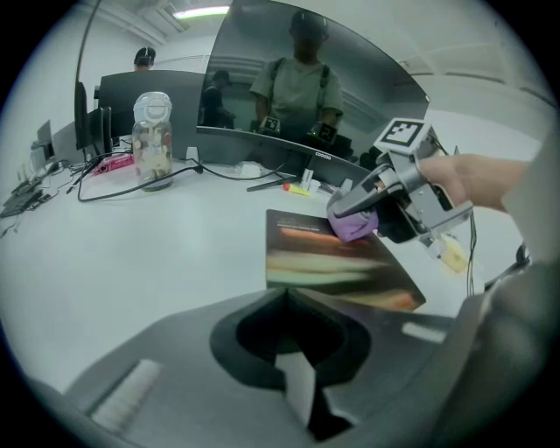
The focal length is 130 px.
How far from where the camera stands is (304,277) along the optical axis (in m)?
0.134

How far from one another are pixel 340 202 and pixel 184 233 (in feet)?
0.746

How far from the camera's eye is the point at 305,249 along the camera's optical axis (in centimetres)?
17.1

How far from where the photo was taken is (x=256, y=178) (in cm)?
33.0

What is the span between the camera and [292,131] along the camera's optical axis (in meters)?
0.269

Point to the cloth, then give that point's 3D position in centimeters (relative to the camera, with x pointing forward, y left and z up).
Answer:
(354,229), at (19.4, -11.3, -1.0)

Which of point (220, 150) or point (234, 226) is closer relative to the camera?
point (234, 226)

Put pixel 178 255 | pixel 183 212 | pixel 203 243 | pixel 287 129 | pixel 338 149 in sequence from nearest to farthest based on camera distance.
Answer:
1. pixel 178 255
2. pixel 203 243
3. pixel 183 212
4. pixel 287 129
5. pixel 338 149

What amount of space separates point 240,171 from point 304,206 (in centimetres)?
20.0

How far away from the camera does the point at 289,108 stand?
23.4 centimetres

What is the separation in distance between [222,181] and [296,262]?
26.7 cm

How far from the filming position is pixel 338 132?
278 mm

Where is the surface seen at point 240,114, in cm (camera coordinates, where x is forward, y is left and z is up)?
(23.0, 9.2, 23.6)

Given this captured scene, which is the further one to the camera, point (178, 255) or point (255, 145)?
point (255, 145)

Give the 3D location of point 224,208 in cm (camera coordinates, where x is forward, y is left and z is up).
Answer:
(20.8, 9.7, 2.5)

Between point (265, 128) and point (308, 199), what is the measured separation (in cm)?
19.8

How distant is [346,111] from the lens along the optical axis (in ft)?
0.803

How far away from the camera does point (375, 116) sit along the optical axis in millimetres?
251
